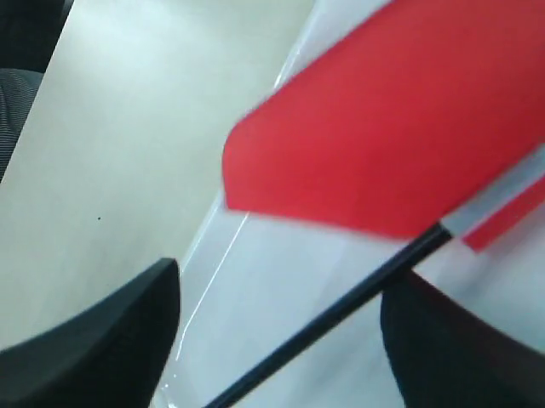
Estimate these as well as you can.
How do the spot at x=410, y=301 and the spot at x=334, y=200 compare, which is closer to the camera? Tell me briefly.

The spot at x=410, y=301 is closer.

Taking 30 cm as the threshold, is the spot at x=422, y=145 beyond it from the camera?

no

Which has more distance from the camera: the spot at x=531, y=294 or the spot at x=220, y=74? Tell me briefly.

I'd go with the spot at x=220, y=74.

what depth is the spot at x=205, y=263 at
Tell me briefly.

Looks like 21.7 cm.

